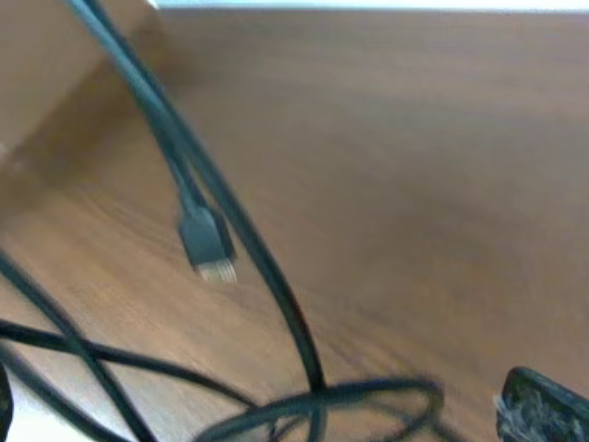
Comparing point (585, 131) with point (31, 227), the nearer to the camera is point (585, 131).
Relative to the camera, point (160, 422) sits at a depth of 42.1 cm.
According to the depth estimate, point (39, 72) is 88.0 cm from the camera.
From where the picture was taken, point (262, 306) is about 45.0 cm away.
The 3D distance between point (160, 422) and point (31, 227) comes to 41.5 cm.
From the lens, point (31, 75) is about 87.0 cm away.
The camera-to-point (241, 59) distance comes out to 73.1 cm.
